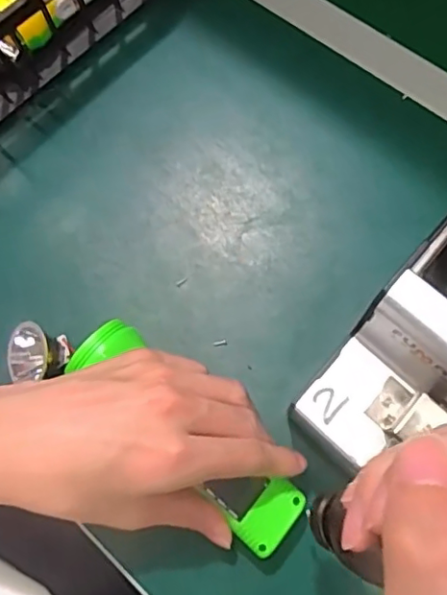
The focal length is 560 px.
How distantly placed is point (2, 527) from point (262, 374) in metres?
0.221

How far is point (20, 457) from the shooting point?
0.974 ft

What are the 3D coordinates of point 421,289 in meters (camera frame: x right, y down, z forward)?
(0.091, -0.005, 0.254)

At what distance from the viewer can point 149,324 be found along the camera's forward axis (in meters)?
0.411

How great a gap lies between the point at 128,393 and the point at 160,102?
264 millimetres

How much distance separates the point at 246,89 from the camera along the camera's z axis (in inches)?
18.07

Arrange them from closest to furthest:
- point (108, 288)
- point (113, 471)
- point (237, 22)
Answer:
1. point (113, 471)
2. point (108, 288)
3. point (237, 22)

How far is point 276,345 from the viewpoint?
401 mm

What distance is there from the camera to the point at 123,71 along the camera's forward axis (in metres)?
0.470

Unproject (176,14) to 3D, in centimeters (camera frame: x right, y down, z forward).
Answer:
(-4.3, -25.6, 47.5)

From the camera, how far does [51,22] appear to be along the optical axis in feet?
1.445

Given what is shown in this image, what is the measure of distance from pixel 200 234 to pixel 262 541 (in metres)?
0.208

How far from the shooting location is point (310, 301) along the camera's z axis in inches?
15.98

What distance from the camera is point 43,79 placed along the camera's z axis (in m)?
0.462

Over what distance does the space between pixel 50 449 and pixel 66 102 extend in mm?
299

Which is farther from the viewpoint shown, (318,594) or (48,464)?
(318,594)

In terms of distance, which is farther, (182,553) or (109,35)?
(109,35)

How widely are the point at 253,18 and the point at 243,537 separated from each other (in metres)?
0.401

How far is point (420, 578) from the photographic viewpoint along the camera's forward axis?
0.466ft

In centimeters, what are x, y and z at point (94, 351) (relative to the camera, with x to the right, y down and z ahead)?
(-7.9, 3.1, 35.9)

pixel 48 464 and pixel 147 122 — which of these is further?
pixel 147 122

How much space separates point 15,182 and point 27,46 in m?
0.114

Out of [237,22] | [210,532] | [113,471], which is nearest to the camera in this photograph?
[113,471]
